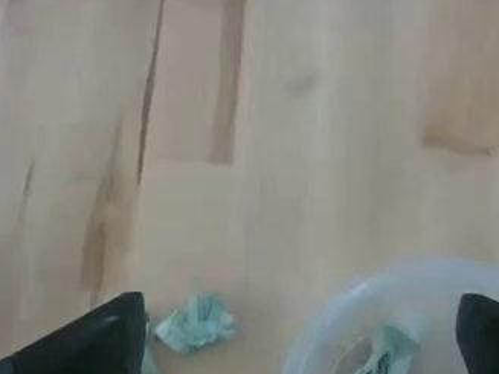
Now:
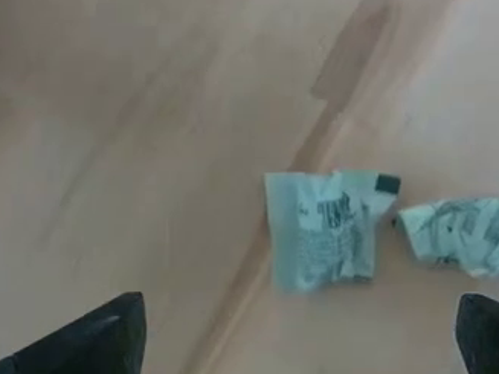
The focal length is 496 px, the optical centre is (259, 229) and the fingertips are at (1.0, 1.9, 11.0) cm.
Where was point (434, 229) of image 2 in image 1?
[175, 331]
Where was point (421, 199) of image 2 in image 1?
[165, 316]
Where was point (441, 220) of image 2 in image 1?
[175, 323]
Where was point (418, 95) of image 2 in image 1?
[139, 261]
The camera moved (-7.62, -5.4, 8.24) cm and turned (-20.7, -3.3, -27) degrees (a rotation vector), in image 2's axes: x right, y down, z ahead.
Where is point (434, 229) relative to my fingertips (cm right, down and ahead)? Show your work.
Same point in image 1: (175, 331)
Lens distortion: small
With the camera's turn undone = (175, 331) rotated by (20.7, 3.3, 27) degrees = (208, 114)
Parallax in x = 208 - 434 = -226 px
Pixels from centre = 208 - 259 = -51 px
Depth = (focal length * move right - pixels from centre * move ahead) / parallax = (496 * (-7.62) - (-51) * 8.24) / (-226) = (-3779.52 - (-420.24)) / (-226) = -3359.28 / (-226) = 14.9 cm
Right of the camera = (x - centre x) * depth / focal length = (434 - 259) * 14.9 / 496 = 5.3 cm
Down from the camera = (y - centre y) * depth / focal length = (229 - 229) * 14.9 / 496 = 0.0 cm
Offset = (right, down, depth) - fingertips = (5.3, 0.0, 14.9) - (1.0, 1.9, 11.0) = (4.3, -1.9, 3.9) cm
Between the fingers? no
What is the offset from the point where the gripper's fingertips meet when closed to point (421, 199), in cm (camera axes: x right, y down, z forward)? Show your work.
Same point in image 1: (165, 316)
Lens distortion: small
With the camera's turn undone = (165, 316) rotated by (20.7, 3.3, 27) degrees = (205, 95)
Parallax in x = 205 - 421 = -216 px
Pixels from centre = 205 - 259 = -54 px
Depth = (focal length * move right - pixels from centre * move ahead) / parallax = (496 * (-7.62) - (-54) * 8.24) / (-216) = (-3779.52 - (-444.96)) / (-216) = -3334.56 / (-216) = 15.4 cm
Right of the camera = (x - centre x) * depth / focal length = (421 - 259) * 15.4 / 496 = 5.0 cm
Down from the camera = (y - centre y) * depth / focal length = (199 - 229) * 15.4 / 496 = -0.9 cm
Offset = (right, down, depth) - fingertips = (5.0, -0.9, 15.4) - (1.0, 1.9, 11.0) = (4.0, -2.8, 4.4) cm
Between the fingers? no
